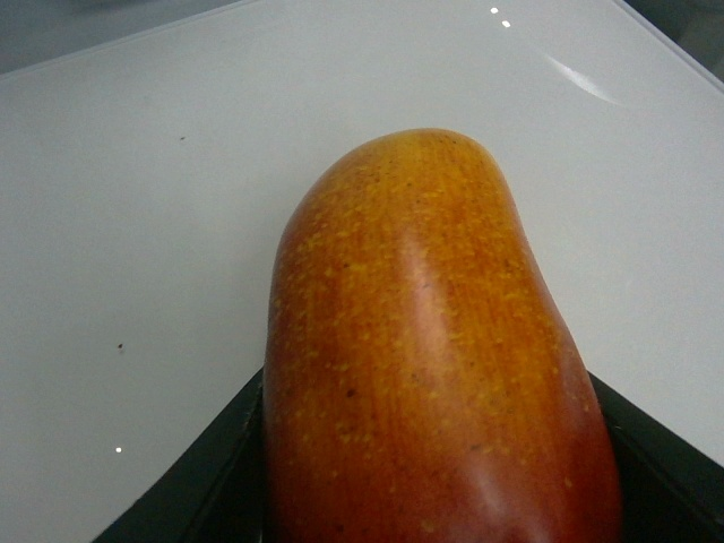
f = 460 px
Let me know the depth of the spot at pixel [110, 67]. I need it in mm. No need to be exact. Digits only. 167
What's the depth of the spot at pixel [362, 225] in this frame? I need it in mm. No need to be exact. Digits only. 72
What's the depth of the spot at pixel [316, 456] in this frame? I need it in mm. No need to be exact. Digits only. 62
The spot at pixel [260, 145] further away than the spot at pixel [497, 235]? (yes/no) Yes
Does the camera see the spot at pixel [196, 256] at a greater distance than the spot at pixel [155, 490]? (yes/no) Yes
